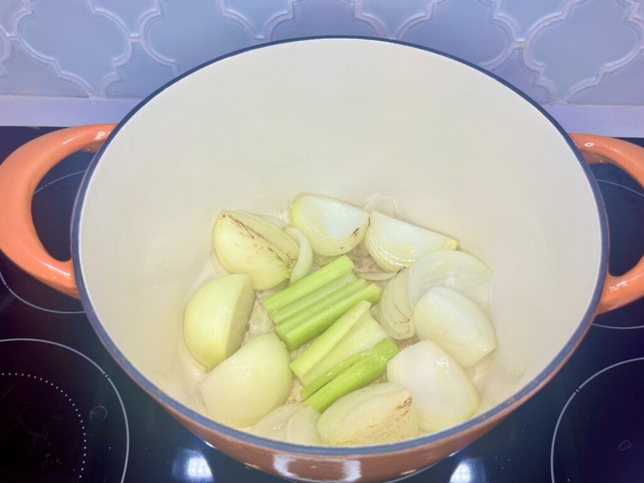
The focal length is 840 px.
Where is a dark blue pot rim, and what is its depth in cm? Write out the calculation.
Pixel: (322, 449)
Edges: (79, 290), (600, 294)
Span in the image = sqrt((600 - 79)^2 + (294 - 290)^2) = 521 px
True span: about 27.7 cm
Depth = focal length * true span / span in the image = 840 * 27.7 / 521 = 44.7 cm
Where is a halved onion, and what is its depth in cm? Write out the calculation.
Pixel: (370, 417)
Edges: (317, 427), (412, 408)
Span in the image = sqrt((412 - 317)^2 + (427 - 408)^2) = 97 px
True span: about 5.9 cm
Depth = focal length * true span / span in the image = 840 * 5.9 / 97 = 51.1 cm
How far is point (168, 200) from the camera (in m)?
0.591
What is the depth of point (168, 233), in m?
0.598
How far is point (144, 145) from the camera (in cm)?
54.9
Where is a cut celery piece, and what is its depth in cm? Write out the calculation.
Pixel: (324, 319)
Edges: (284, 341), (377, 288)
Span in the image = sqrt((377 - 284)^2 + (341 - 288)^2) = 107 px
True span: about 7.5 cm
Depth = focal length * true span / span in the image = 840 * 7.5 / 107 = 58.9 cm
